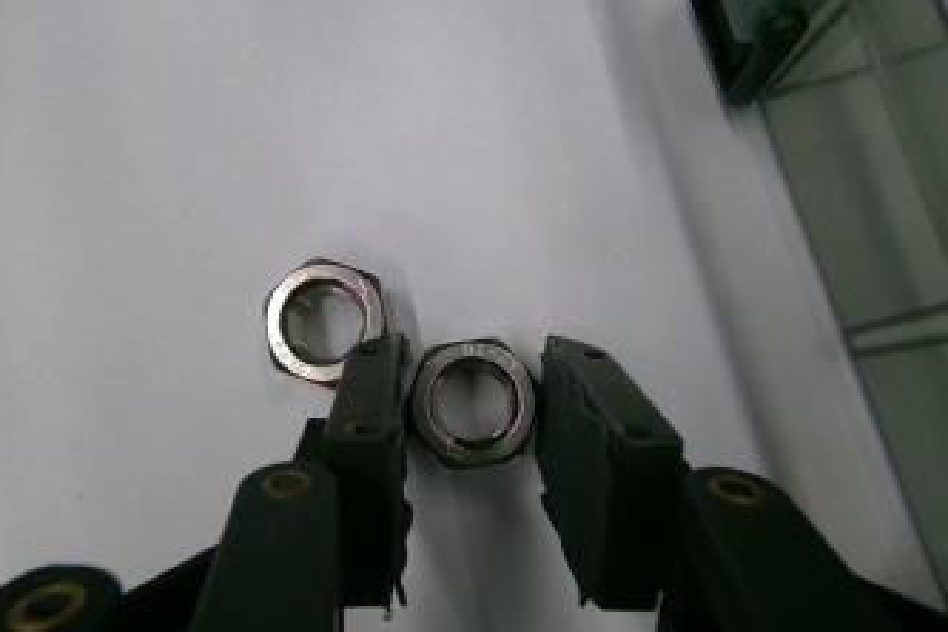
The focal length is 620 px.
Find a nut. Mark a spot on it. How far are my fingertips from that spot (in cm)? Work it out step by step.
Where the fingertips would meet: at (460, 374), depth: about 11.2 cm
Nut: at (482, 357), depth: about 9.5 cm
Forward = object depth - fingertip depth = 9.5 - 11.2 = -1.7 cm
Right of the fingertips: about 0.2 cm
Down from the fingertips: about -0.4 cm
Distance = sqrt(forward^2 + right^2 + down^2) = sqrt((-1.7)^2 + 0.2^2 + (-0.4)^2) = 1.8 cm
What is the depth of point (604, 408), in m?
0.073
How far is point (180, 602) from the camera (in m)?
0.062
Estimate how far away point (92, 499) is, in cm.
11.7
